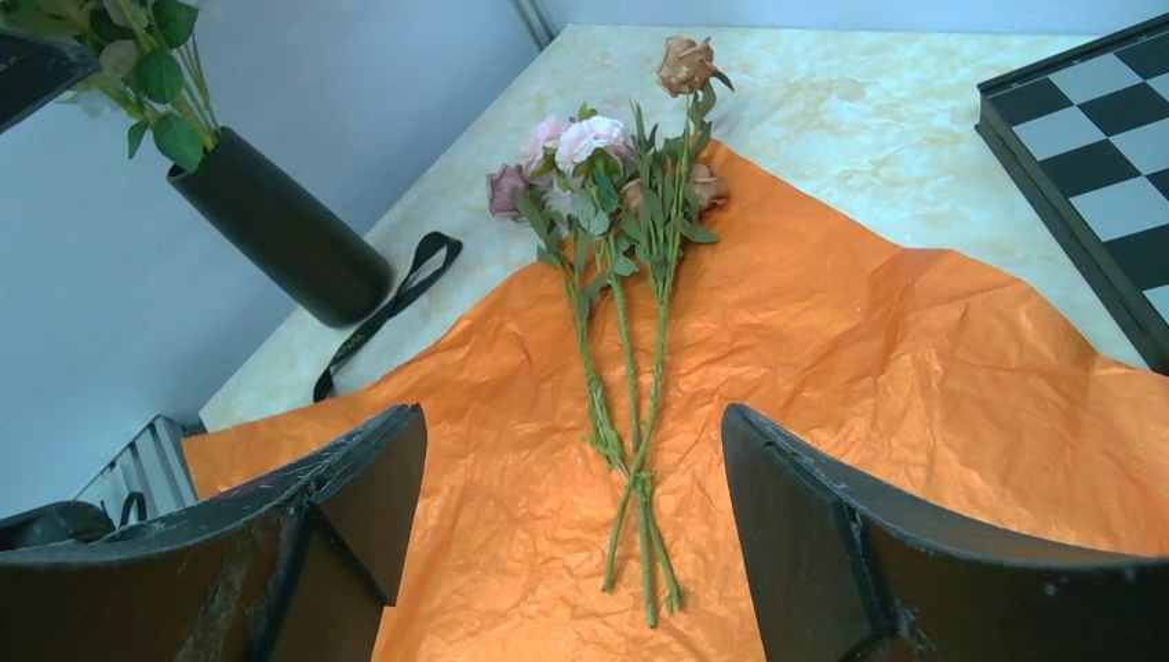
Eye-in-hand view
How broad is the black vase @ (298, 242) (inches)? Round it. 3
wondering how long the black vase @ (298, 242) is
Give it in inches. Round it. 8
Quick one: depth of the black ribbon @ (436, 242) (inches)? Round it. 25
